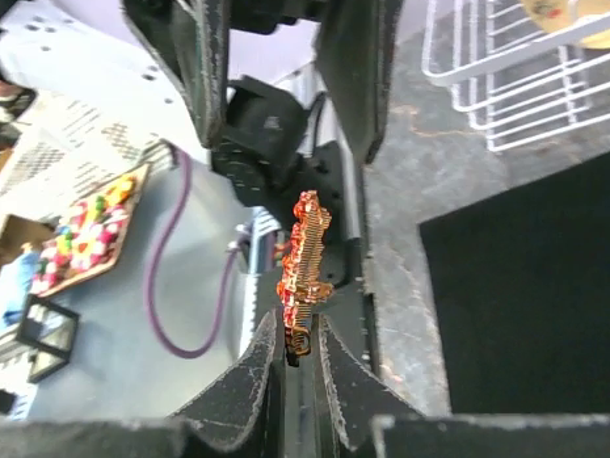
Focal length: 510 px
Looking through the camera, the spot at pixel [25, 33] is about 16.5 inches away.
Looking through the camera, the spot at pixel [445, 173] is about 18.3 inches away.
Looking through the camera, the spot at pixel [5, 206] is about 38.4 inches away.
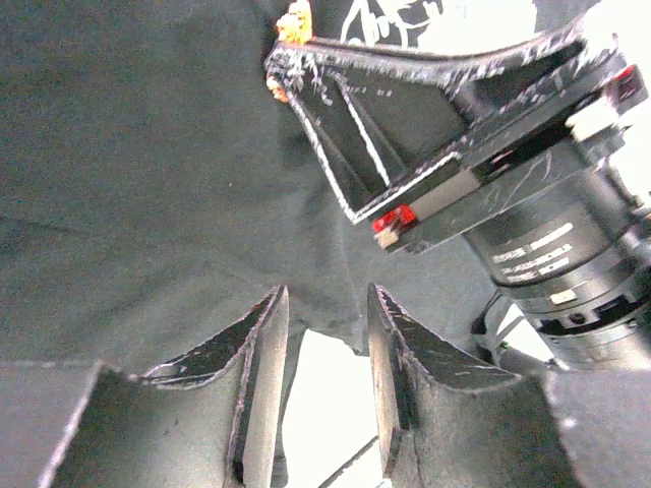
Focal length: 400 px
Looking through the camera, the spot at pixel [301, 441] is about 11.0 inches away.
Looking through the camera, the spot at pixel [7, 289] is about 5.2 inches away.
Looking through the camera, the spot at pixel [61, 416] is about 1.3 inches away.
